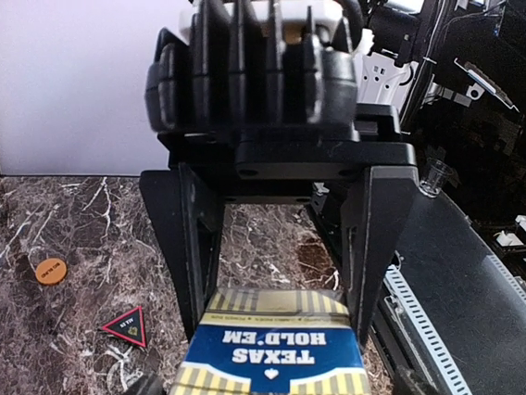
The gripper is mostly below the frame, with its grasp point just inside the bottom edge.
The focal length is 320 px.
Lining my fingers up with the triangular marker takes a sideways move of 7 in to the left.
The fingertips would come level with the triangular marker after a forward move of 8 in.
